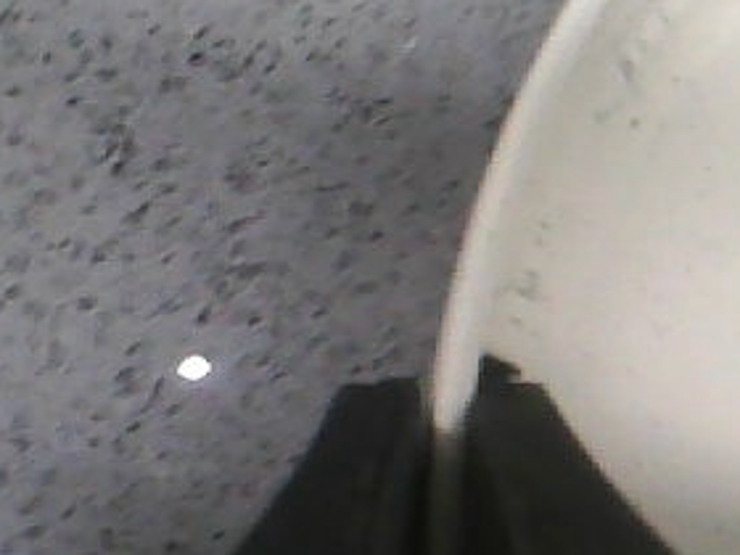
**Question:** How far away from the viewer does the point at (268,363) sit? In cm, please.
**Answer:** About 21.2 centimeters

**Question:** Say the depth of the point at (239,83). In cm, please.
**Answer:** About 21.7 centimeters

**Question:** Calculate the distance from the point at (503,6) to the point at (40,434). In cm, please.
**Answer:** About 10.3 centimeters

